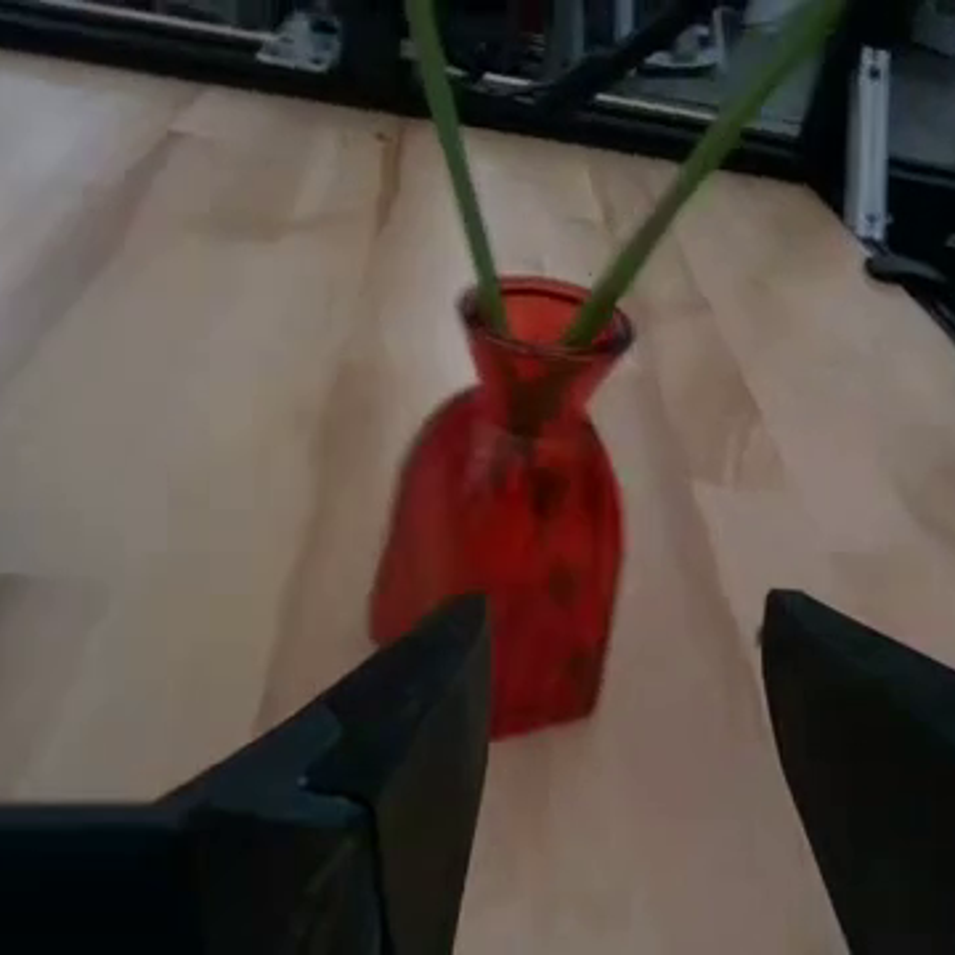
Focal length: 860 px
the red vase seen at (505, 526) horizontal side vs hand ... Left
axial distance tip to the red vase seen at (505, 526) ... 7 centimeters
